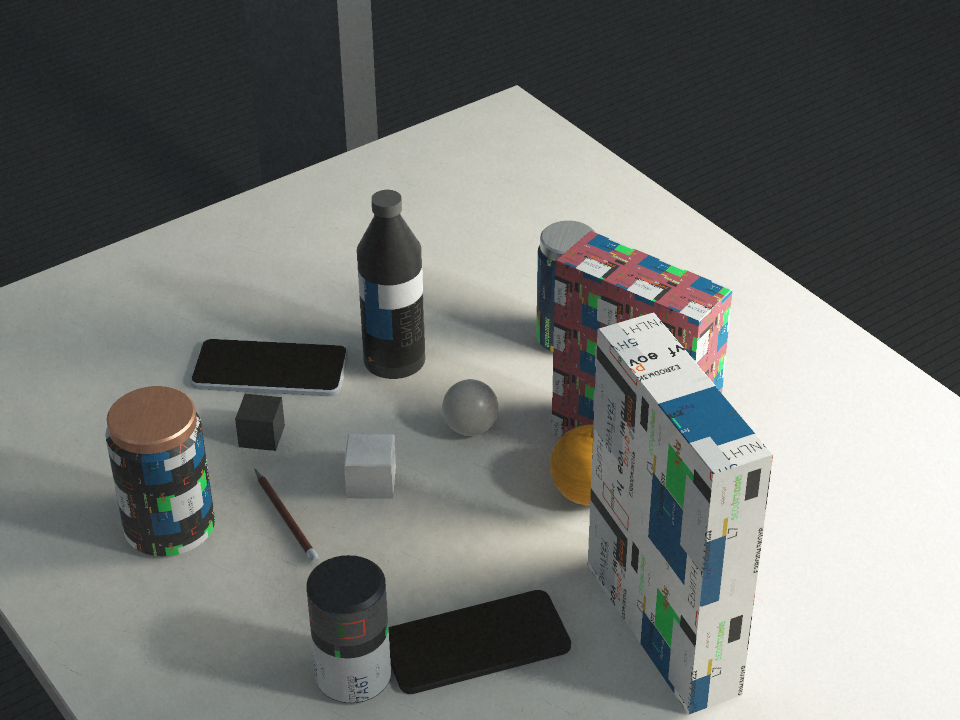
**depth of the cube at pixel (260, 422)
Tell me briefly.**
It's about 1.79 meters away.

**depth of the phone at pixel (269, 367)
Tell me briefly.**
It's about 1.90 meters away.

**depth of the jar at pixel (160, 471)
Tell me briefly.**
It's about 1.63 meters away.

**depth of the pen at pixel (287, 518)
Tell me briefly.**
It's about 1.73 meters away.

**depth of point (93, 403)
Tell me briefly.**
It's about 1.87 meters away.

**depth of point (677, 648)
Tell me briefly.**
It's about 1.54 meters away.

**Point (647, 516): more than 0.63 meters from the lens or not?**
yep

**For this image, determine the depth of point (132, 459). Tell me briefly.**
It's 1.62 meters away.

